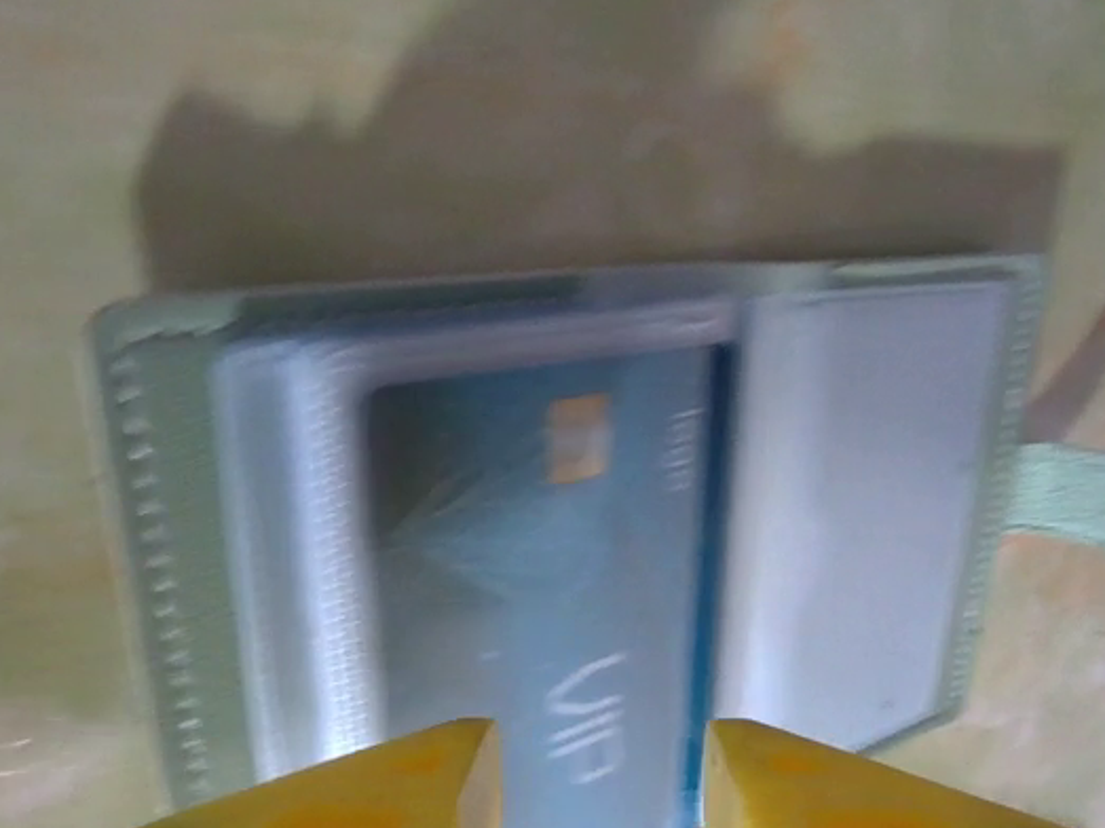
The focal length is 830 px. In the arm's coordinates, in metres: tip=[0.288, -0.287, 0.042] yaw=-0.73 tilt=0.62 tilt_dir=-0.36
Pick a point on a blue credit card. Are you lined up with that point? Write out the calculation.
Blue credit card: at (548, 554)
Spot straight below the gripper: (528, 642)
Offset right in the picture: about 0.003 m
Offset up in the picture: about 0.012 m
Picture right, in the arm's axes = (cos(yaw), sin(yaw)) = (cos(-0.73), sin(-0.73)) = (0.745, -0.667)
Picture up, in the arm's axes = (-sin(yaw), cos(yaw)) = (0.667, 0.745)
Move = offset right * picture right + offset up * picture up = 0.003 * (0.745, -0.667) + 0.012 * (0.667, 0.745) = (0.010, 0.007) m
Target = tip + move = (0.288, -0.287) + (0.010, 0.007) = (0.298, -0.280) m
Length of the move = sqrt(0.010^2 + 0.007^2) = 0.012 m
Lined up (within 0.02 m)? 0.012 < 0.02, so yes
